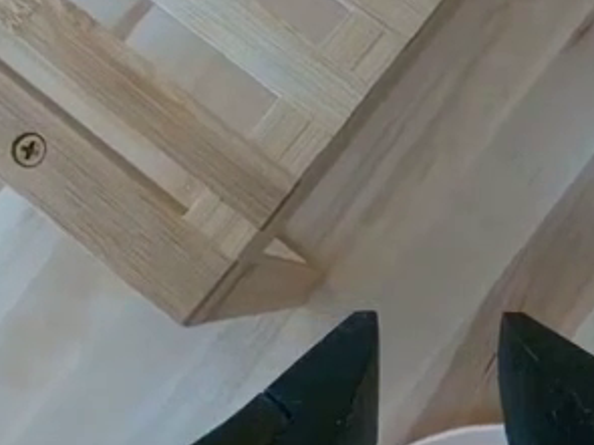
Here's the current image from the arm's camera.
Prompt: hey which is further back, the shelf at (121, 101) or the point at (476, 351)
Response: My answer is the point at (476, 351).

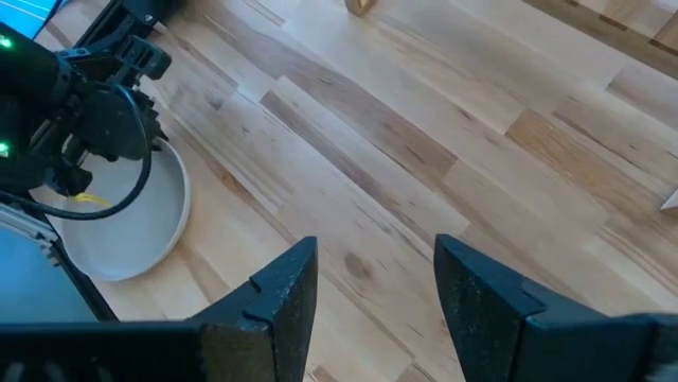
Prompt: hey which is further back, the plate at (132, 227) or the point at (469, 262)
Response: My answer is the plate at (132, 227).

